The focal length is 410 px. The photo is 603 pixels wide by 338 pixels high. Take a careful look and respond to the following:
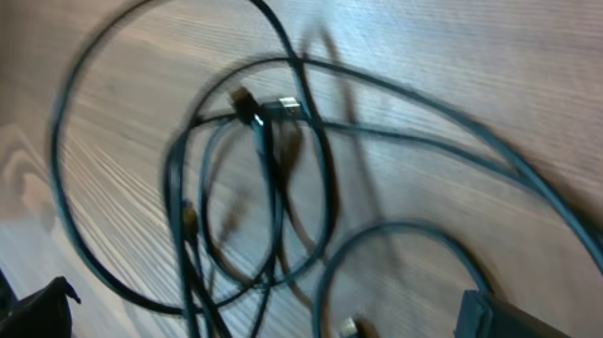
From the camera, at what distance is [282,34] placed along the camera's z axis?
0.909 ft

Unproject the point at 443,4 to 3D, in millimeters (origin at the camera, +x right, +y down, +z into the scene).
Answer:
(73, -86, 215)

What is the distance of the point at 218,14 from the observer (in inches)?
12.62

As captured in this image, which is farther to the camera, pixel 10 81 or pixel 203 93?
pixel 10 81

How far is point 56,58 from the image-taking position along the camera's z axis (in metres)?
0.514

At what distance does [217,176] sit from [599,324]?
9.52 inches

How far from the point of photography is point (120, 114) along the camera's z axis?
408 millimetres

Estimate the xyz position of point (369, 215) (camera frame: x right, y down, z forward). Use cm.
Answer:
(3.8, 2.7, 23.9)

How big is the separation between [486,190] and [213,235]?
0.656ft

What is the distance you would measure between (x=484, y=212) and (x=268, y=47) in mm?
176

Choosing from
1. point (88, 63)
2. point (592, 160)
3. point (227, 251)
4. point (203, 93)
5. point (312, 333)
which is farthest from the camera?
point (88, 63)

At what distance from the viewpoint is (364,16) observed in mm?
243

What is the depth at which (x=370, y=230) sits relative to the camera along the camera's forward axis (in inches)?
9.35

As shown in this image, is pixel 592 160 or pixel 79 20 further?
pixel 79 20

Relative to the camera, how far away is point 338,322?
0.818 ft

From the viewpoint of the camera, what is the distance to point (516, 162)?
19.2 centimetres

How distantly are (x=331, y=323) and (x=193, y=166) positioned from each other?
167 mm

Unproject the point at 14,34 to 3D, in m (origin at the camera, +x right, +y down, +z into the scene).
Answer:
(-0.465, -0.219, 0.619)

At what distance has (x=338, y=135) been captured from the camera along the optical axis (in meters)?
0.252

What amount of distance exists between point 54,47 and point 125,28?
18.5cm

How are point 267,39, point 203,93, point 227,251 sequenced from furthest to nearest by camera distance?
point 203,93 > point 227,251 > point 267,39

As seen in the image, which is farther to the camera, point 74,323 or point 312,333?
point 74,323

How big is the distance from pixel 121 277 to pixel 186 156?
0.525 feet
